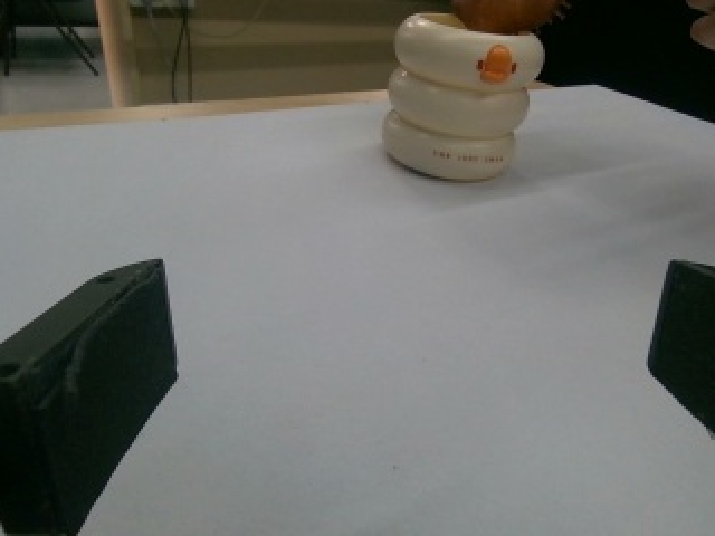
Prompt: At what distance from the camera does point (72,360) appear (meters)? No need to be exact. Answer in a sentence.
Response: Judging by eye, point (72,360) is 0.06 meters from the camera.

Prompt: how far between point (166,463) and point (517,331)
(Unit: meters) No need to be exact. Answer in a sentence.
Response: The real-world distance between point (166,463) and point (517,331) is approximately 0.16 meters.

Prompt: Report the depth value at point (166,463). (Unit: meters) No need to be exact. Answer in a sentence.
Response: Judging by eye, point (166,463) is 0.15 meters from the camera.

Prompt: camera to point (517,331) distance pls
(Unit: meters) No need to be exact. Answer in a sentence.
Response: Relative to the camera, point (517,331) sits at a depth of 0.23 meters.

